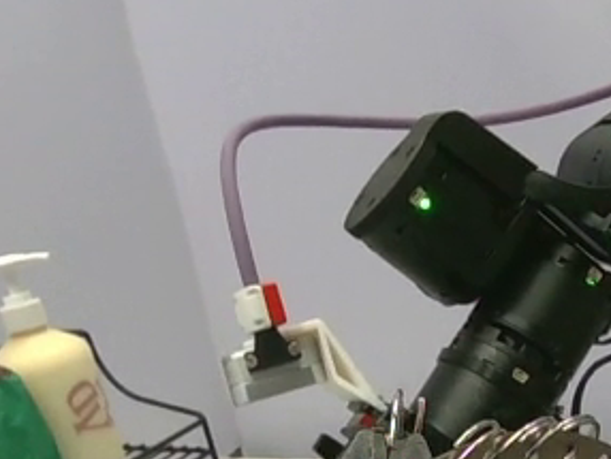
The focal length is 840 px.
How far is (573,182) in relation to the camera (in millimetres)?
386

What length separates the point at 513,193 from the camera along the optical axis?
14.04 inches

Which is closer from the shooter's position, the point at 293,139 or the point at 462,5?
the point at 462,5

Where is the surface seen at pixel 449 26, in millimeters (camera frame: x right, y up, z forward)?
(146, 201, 858)

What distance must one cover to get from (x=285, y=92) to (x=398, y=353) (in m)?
0.318

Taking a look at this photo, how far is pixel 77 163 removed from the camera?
94.5cm

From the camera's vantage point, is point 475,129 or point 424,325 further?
point 424,325

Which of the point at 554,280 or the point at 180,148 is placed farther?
the point at 180,148

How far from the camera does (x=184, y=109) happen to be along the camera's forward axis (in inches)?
40.92

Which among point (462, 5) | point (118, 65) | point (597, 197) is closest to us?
point (597, 197)

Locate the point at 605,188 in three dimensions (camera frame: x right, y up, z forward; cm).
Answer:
(12.8, 1.8, 34.8)

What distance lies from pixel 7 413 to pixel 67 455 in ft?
0.244

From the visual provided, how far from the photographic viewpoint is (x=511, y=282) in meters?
0.362

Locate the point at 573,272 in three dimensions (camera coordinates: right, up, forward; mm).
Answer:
(117, -18, 355)

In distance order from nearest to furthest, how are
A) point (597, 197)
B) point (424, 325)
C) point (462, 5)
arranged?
point (597, 197) → point (462, 5) → point (424, 325)

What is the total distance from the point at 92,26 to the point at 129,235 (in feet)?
0.750

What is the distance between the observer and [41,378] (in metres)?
0.632

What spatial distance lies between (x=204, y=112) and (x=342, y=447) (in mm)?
684

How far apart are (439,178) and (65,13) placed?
70.2cm

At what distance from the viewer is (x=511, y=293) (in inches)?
14.16

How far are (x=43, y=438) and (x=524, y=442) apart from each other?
51.8cm

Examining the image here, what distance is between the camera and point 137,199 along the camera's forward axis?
101.3 centimetres

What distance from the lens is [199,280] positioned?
3.564 ft
